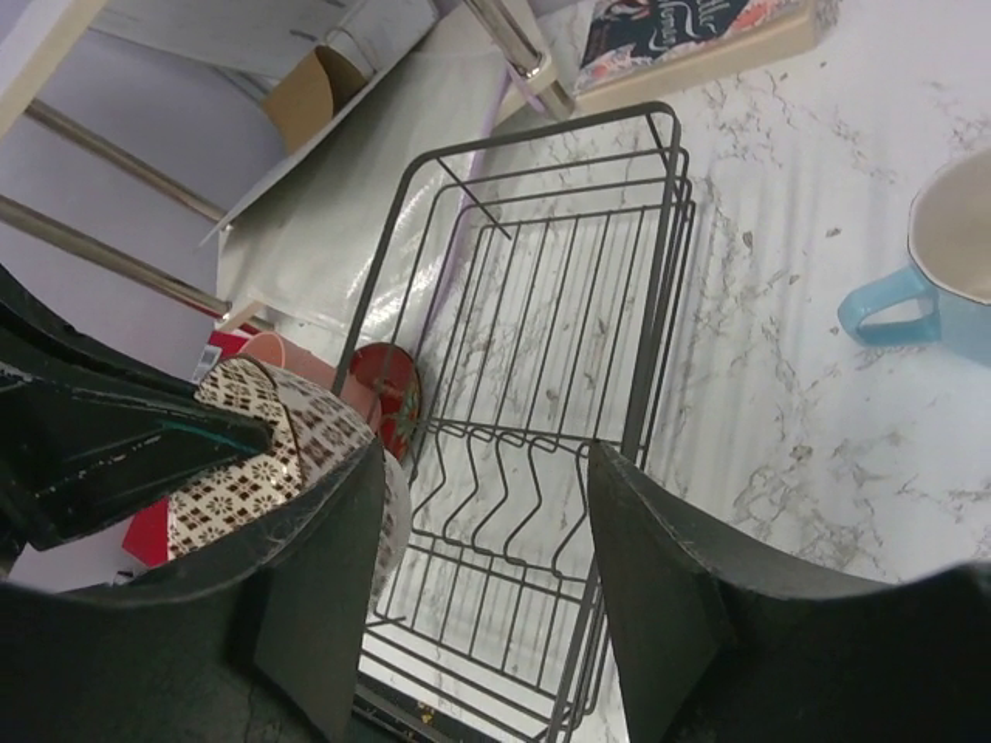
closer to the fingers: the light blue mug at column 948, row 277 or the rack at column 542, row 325 the light blue mug
